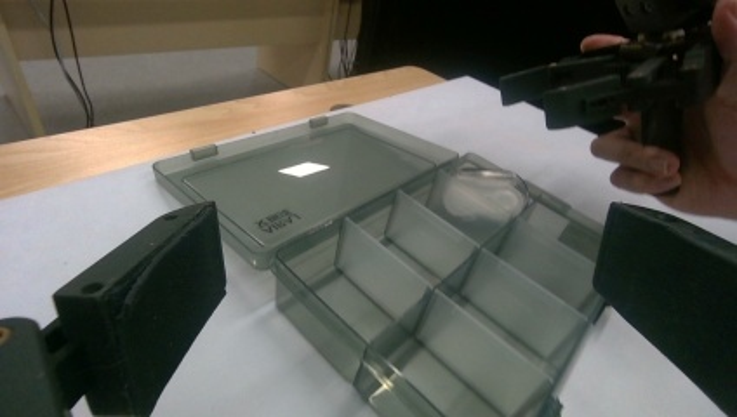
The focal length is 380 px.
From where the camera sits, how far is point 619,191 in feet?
1.300

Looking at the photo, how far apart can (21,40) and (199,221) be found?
1.453 m

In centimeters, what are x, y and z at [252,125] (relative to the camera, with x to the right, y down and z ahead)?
(-12.4, -8.9, 40.4)

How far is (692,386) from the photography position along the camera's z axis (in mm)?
223

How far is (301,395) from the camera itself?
0.175 metres

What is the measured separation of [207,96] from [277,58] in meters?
0.445

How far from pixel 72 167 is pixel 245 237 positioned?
7.37 inches

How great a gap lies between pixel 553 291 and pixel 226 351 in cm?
19.6

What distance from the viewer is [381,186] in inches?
12.09

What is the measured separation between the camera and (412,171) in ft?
1.082

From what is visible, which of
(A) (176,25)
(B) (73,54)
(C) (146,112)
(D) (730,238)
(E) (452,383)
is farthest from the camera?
(C) (146,112)

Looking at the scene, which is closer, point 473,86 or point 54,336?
point 54,336

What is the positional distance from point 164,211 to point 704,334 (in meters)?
0.267

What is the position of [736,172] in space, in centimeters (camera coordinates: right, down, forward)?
(24.6, -2.4, 25.1)

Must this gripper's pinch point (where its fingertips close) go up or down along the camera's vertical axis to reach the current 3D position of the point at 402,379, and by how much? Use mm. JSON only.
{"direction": "down", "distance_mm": 64}

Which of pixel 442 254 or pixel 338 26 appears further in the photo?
pixel 338 26

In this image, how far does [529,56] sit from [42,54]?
1394 millimetres

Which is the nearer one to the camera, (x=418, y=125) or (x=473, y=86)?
(x=418, y=125)

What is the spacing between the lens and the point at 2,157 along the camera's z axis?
11.27 inches

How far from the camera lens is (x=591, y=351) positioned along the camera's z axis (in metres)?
0.227

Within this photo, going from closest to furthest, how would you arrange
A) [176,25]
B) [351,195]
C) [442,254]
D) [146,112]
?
[442,254], [351,195], [176,25], [146,112]

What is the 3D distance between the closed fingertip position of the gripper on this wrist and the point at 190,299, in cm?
6.0

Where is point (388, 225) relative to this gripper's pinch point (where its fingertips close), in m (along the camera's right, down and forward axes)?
(0.004, 0.009, 0.143)

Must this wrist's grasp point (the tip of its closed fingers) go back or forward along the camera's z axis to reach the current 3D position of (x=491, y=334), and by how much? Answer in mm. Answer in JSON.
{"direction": "forward", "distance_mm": 59}

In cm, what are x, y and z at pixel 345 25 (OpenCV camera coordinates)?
(-10.8, -84.7, 173.3)

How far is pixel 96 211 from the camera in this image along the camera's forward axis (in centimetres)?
23.7

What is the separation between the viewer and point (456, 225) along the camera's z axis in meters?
0.268
